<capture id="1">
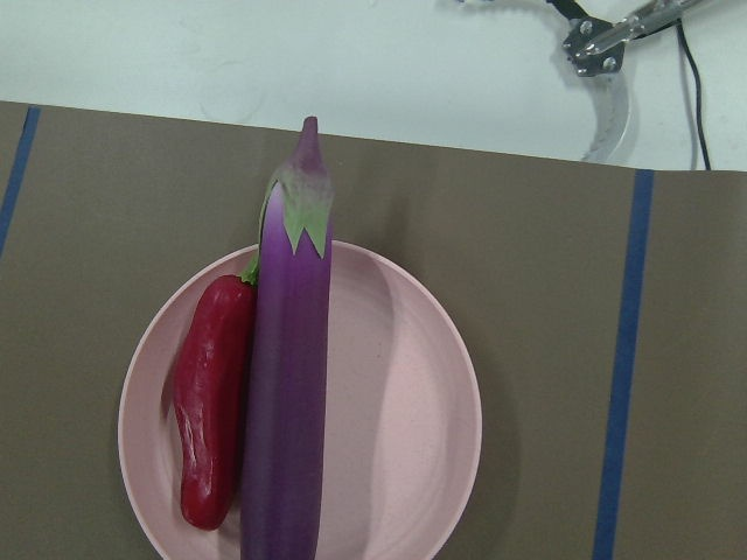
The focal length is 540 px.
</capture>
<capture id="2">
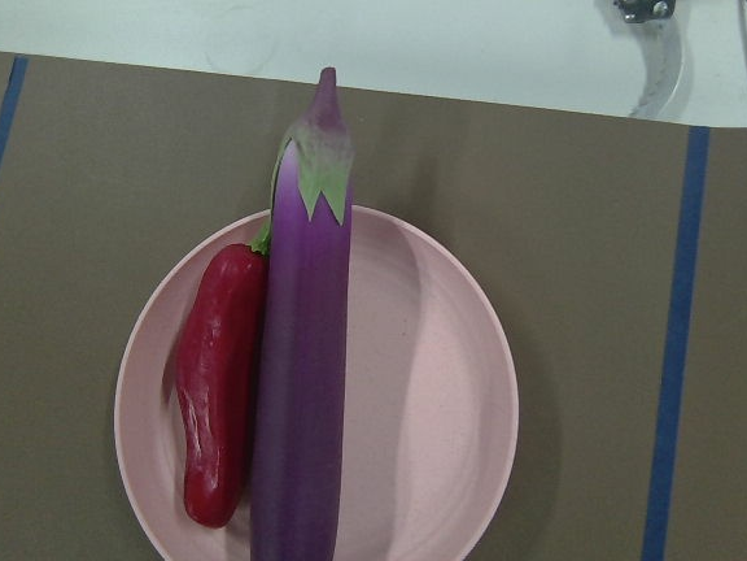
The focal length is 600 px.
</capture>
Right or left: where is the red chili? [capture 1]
Left.

